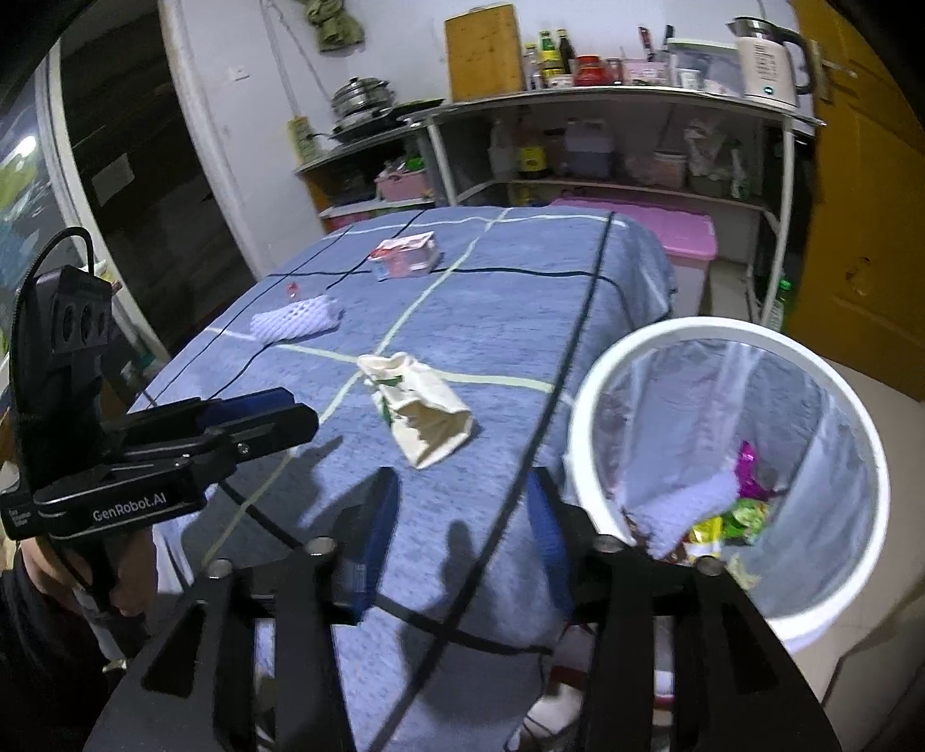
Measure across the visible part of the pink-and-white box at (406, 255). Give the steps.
Physical span: about 7.8 cm
Endpoints: (373, 262), (439, 250)
Span in pixels = sqrt((439 - 373)^2 + (262 - 250)^2) = 67 px
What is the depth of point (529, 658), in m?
0.13
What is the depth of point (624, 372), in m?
0.23
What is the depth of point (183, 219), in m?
2.10
